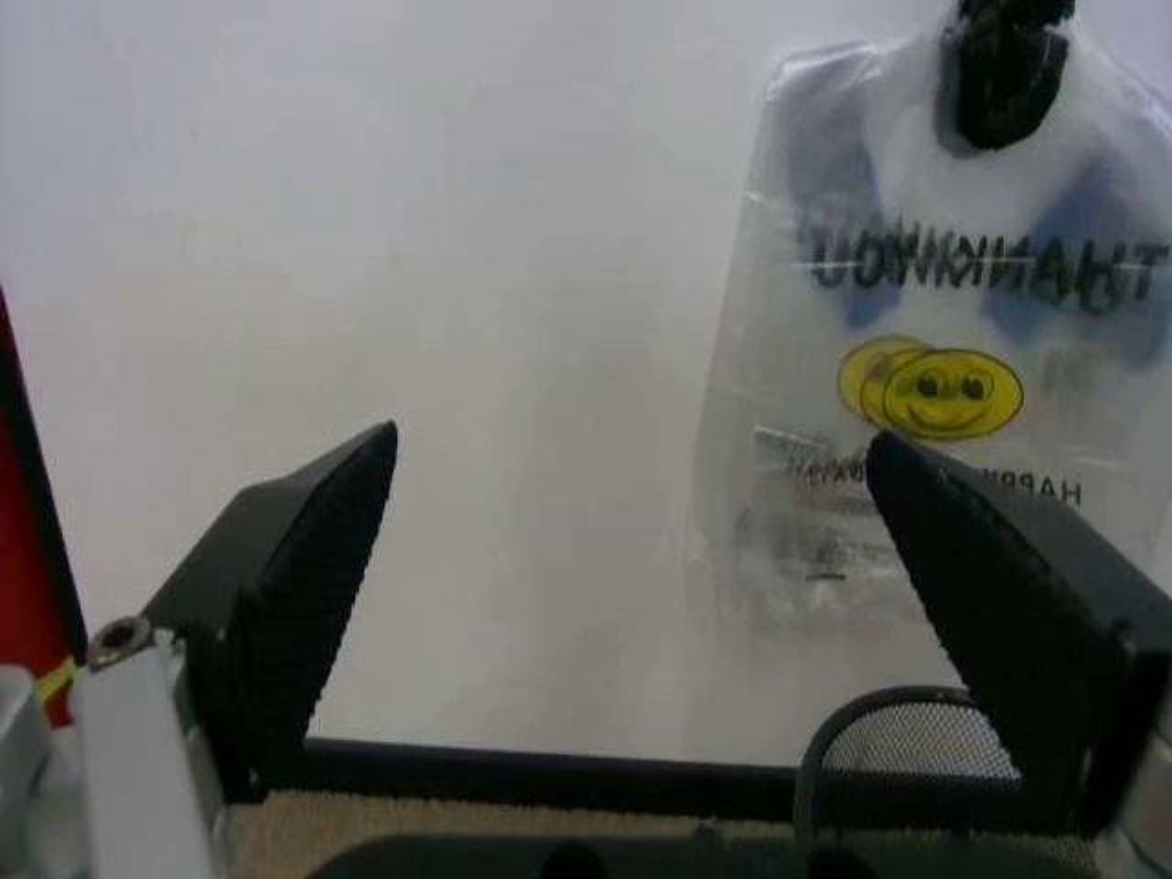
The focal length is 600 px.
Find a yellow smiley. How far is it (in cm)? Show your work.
Location: (945, 394)
Opposite edges: (883, 395), (1022, 395)
Apparent size = 1022 - 883 = 139 px
Physical size ≈ 11.6 cm
Depth = focal length × physical size / apparent size = 600 × 11.6 / 139 = 50.1 cm
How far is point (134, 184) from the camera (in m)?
0.470
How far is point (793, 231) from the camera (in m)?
0.468
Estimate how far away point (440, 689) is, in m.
0.598
